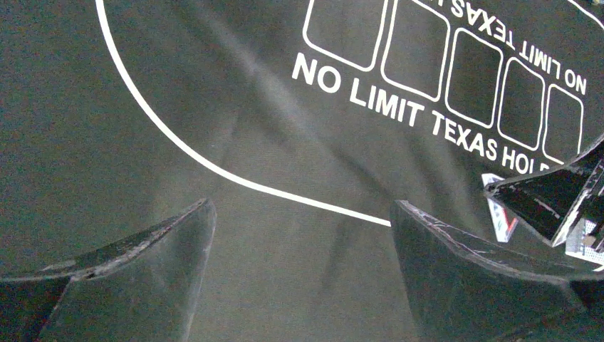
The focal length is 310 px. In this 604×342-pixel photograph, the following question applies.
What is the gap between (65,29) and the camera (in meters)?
0.188

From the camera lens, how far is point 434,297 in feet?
0.324

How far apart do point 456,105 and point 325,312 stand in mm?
235

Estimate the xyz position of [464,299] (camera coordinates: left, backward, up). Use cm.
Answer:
(-4.3, -8.1, -3.4)

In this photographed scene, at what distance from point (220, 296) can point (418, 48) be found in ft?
0.917

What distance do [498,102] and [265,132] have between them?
10.48 inches

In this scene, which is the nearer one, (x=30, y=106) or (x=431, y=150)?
(x=30, y=106)

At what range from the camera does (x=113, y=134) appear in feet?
0.638

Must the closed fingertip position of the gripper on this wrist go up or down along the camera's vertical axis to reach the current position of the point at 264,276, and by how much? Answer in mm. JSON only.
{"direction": "down", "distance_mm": 59}

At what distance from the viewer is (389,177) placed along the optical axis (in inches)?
10.71

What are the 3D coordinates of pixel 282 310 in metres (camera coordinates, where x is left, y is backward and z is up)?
(0.016, -0.228, -0.104)

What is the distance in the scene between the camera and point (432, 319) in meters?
0.101

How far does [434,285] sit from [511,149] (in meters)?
0.309

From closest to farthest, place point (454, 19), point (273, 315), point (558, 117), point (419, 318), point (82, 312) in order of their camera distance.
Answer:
point (82, 312) < point (419, 318) < point (273, 315) < point (454, 19) < point (558, 117)

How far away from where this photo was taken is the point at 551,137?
365 millimetres

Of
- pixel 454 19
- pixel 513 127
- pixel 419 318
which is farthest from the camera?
pixel 513 127

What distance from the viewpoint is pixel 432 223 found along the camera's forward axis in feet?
0.357

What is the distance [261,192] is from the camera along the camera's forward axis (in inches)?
8.99

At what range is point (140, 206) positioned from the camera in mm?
198

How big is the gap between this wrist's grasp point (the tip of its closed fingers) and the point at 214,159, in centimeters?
9.5

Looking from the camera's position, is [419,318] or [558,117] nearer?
[419,318]

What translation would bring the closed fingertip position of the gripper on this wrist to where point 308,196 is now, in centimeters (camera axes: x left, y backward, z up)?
(-0.6, -9.3, -0.2)

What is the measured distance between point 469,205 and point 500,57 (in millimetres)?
173

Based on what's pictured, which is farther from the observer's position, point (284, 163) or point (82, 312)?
point (284, 163)

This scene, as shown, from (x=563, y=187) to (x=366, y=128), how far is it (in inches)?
6.51

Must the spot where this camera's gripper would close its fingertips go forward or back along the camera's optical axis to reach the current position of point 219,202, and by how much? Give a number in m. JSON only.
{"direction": "forward", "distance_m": 0.067}

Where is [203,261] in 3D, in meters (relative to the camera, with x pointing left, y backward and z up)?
(0.045, -0.136, -0.040)
